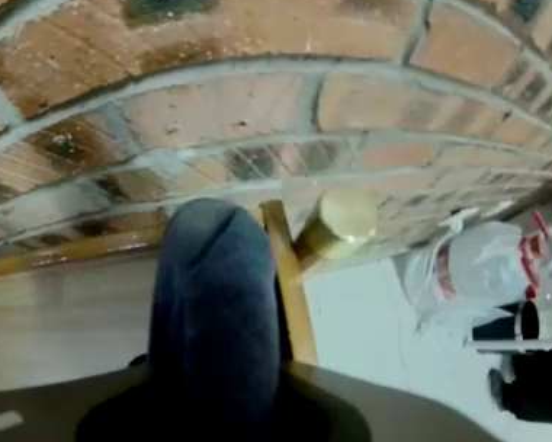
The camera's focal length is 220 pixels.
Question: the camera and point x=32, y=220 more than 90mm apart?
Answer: yes

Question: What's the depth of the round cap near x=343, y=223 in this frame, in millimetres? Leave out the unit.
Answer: 78

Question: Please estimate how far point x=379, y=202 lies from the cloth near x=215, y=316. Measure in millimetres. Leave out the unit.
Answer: 308

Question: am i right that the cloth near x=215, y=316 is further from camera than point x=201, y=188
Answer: no

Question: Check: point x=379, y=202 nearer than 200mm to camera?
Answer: no

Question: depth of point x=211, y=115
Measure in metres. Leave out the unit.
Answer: 0.13

